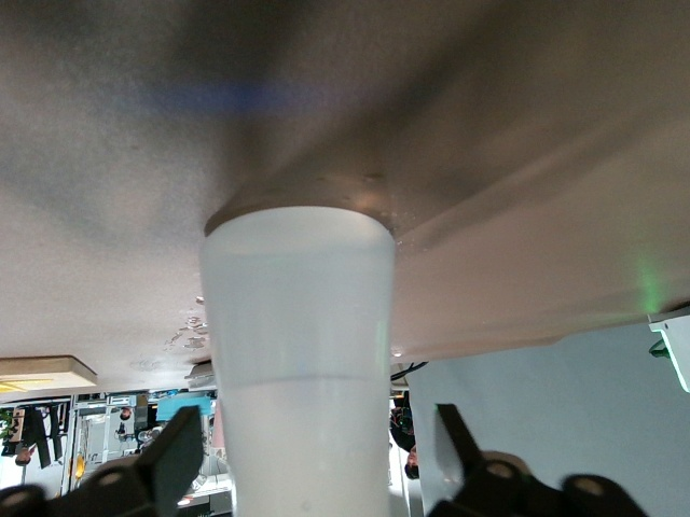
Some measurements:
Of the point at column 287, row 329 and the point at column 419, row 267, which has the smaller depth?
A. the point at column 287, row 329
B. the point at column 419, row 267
A.
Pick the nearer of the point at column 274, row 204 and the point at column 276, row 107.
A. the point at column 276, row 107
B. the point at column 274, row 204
A.
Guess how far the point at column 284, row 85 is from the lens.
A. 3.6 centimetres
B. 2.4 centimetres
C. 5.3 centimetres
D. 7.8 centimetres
D.
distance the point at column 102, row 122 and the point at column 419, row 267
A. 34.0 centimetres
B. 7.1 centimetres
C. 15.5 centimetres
C.
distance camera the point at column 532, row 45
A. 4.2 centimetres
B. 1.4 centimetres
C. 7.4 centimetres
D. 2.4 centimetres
C.
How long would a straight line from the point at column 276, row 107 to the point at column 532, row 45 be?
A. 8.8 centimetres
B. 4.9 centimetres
B.
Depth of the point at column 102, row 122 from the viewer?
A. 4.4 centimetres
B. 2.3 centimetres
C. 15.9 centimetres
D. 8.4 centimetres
D.
